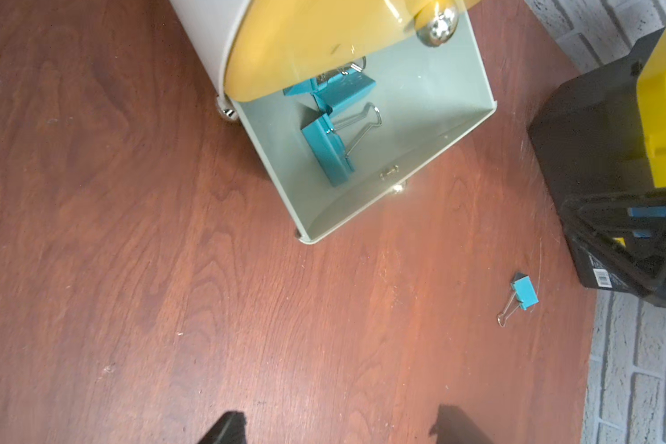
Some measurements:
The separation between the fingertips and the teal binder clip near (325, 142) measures 19.4 cm.
